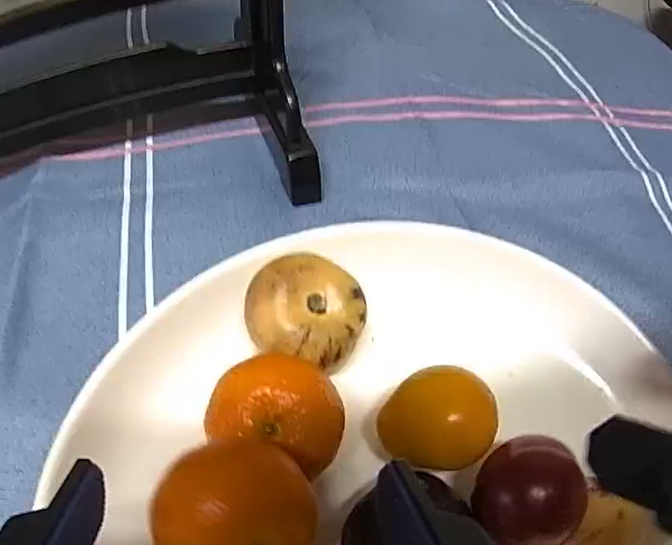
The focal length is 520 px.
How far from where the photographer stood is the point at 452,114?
30.6cm

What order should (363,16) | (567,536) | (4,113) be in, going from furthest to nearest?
(363,16) > (4,113) > (567,536)

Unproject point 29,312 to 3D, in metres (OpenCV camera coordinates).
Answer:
(-0.142, 0.016, 0.210)

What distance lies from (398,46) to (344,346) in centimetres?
25.6

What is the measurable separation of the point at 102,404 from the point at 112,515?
40mm

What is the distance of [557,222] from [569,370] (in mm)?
93

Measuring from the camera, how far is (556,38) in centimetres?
37.8

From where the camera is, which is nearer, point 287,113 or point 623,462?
point 623,462

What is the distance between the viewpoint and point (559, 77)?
0.34 metres

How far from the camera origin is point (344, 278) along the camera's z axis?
0.630 feet

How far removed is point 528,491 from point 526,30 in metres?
0.37

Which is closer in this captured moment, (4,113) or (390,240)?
(390,240)

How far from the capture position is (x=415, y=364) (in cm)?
20.5

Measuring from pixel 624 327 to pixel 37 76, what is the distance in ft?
1.03

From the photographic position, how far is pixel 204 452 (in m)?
0.12

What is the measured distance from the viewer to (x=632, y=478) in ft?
0.30

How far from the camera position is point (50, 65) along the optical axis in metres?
0.34

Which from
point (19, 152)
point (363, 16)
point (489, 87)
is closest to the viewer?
point (19, 152)

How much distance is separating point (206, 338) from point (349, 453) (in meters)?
0.07

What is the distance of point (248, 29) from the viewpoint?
0.26 metres

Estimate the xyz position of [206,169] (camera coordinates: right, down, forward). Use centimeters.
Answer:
(-7.1, -5.9, 28.2)

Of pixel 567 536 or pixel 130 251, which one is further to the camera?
pixel 130 251

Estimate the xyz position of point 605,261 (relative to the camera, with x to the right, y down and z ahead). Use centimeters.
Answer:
(14.3, -1.0, 24.7)
